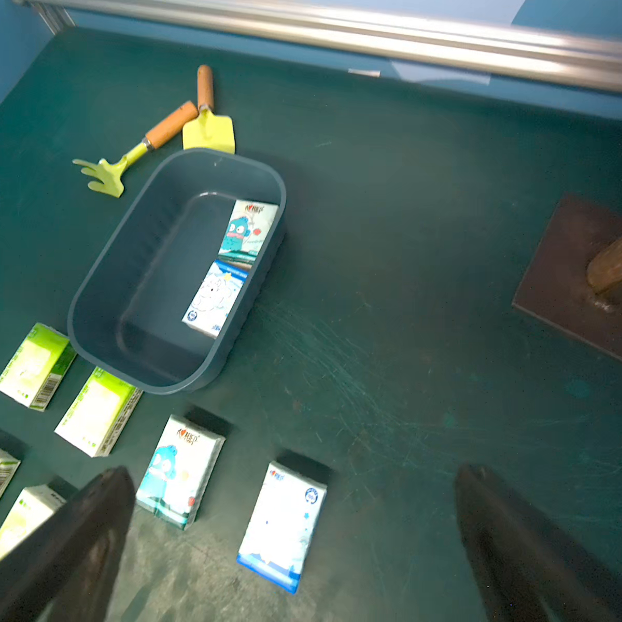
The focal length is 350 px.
In the gripper's forward direction, the gap from the tips to the dull blue storage box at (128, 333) measures 0.274 m.
Relative to my fingers, the dull blue storage box is on my left.
